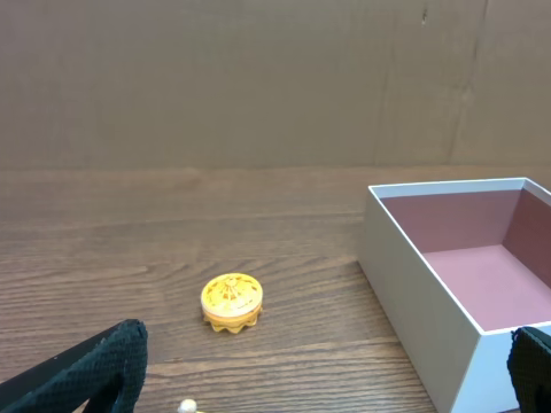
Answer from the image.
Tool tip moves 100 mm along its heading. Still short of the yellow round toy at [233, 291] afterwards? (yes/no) Yes
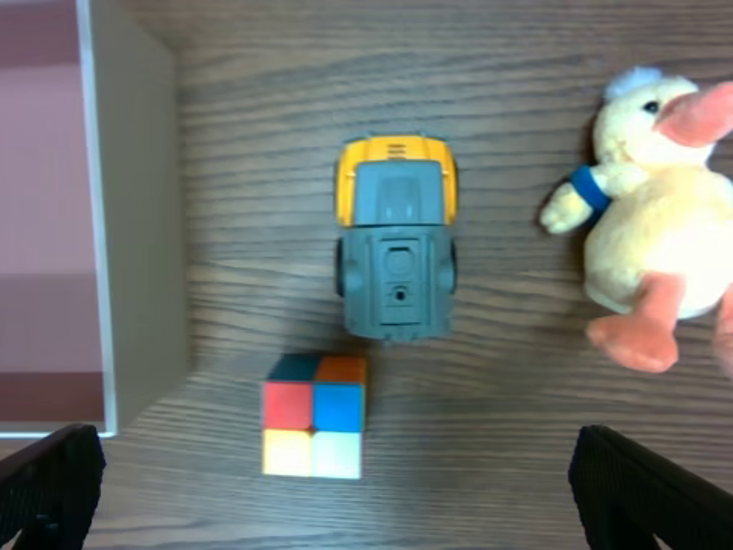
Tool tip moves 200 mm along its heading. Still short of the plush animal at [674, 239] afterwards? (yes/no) No
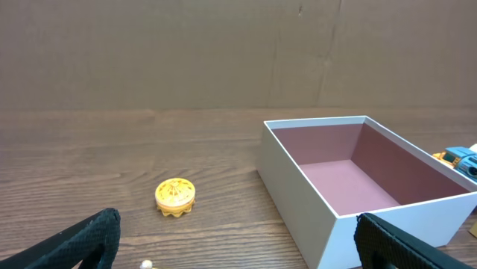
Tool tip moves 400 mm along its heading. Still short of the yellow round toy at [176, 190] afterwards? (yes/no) No
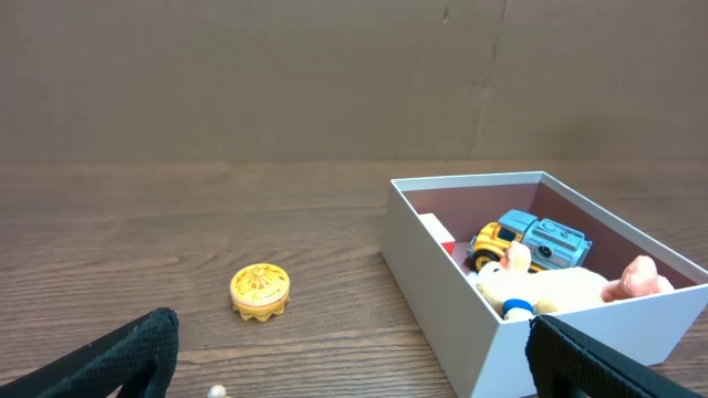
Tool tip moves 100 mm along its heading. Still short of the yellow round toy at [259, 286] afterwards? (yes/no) Yes
